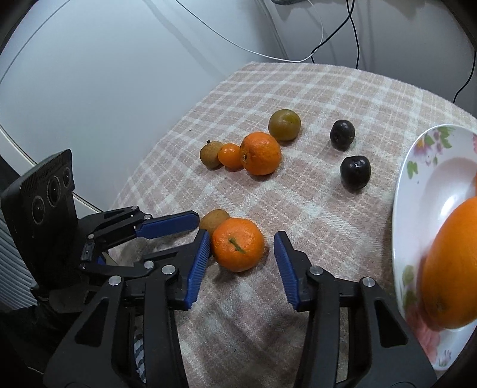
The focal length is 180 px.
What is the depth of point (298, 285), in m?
0.07
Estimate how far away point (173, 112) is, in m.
0.33
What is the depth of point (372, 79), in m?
0.17
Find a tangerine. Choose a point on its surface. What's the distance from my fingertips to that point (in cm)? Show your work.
Where the fingertips would meet: pixel (241, 239), depth ≈ 12.9 cm
Tangerine: pixel (237, 240), depth ≈ 11.1 cm
Ahead = object depth - fingertip depth = 11.1 - 12.9 = -1.8 cm
Right of the fingertips ≈ -0.3 cm
Down from the fingertips ≈ -0.4 cm
Total distance = √(ahead² + right² + down²) = √((-1.8)² + (-0.3)² + (-0.4)²) = 1.9 cm
